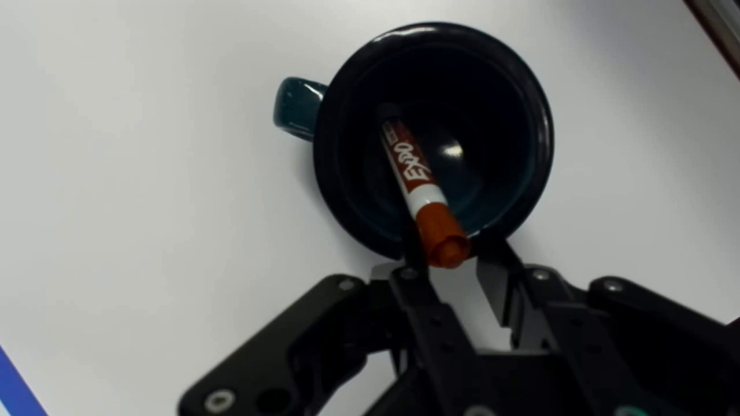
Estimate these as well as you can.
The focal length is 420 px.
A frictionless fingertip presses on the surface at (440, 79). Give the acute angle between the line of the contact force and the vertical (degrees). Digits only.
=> 83
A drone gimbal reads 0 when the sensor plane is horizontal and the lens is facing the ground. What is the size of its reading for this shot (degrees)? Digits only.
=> 5
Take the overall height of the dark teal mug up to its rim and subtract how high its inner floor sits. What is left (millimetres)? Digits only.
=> 78
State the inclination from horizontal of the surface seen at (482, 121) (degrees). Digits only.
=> 84
